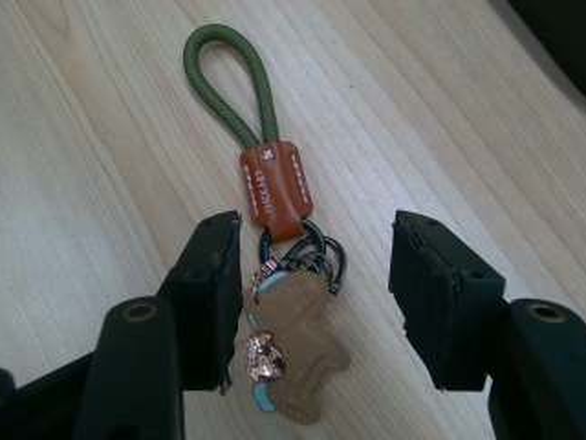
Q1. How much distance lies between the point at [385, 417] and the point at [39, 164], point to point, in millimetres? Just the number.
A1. 186

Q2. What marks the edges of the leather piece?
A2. White stitching

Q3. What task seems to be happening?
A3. The gripper seems to be about to pick up the keychain.

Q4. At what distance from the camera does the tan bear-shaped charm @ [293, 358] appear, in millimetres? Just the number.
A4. 153

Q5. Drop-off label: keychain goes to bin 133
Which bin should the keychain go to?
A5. The keychain should go to bin 133.

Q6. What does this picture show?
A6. A keychain with a green cord loop, a brown leather piece and a tan charm lies on a light wood-grain surface between two black gripper jaws.

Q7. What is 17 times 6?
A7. 17 times 6 is 102.

